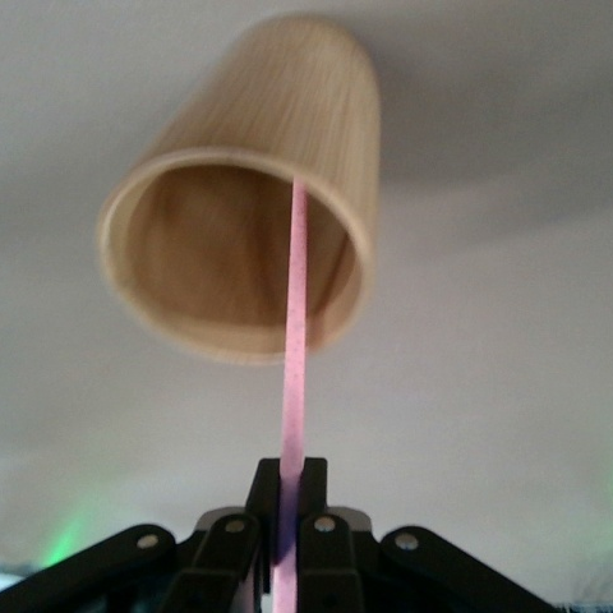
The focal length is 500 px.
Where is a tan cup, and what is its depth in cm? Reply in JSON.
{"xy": [286, 129], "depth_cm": 14.6}
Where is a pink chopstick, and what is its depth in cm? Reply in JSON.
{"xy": [295, 331], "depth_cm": 16.3}
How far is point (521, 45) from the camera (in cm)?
20.7
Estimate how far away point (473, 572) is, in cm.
9.9
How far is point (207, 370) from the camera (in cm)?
38.3
